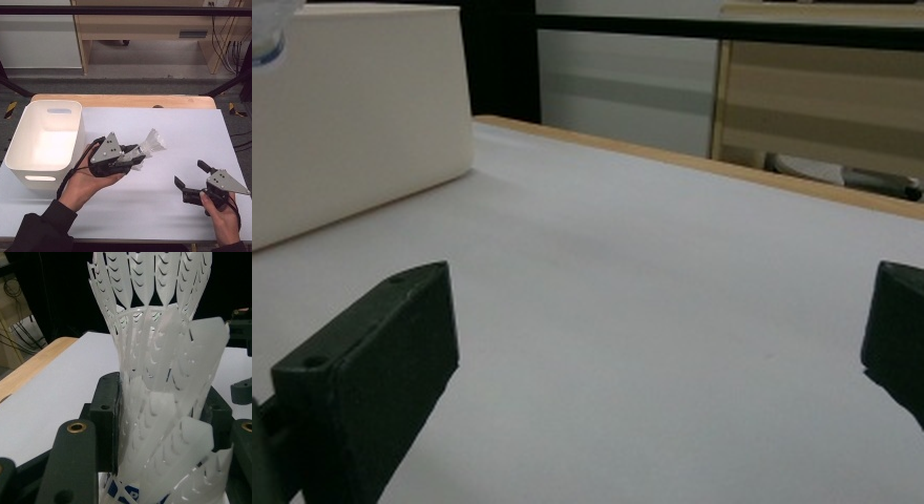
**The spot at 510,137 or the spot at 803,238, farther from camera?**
the spot at 510,137

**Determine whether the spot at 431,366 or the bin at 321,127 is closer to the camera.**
the spot at 431,366

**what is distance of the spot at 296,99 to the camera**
about 12.4in

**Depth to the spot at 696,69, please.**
about 56.8in

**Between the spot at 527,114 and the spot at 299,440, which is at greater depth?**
the spot at 527,114

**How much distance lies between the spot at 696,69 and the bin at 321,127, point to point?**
about 52.3in

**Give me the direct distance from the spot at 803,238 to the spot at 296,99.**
about 14.4in

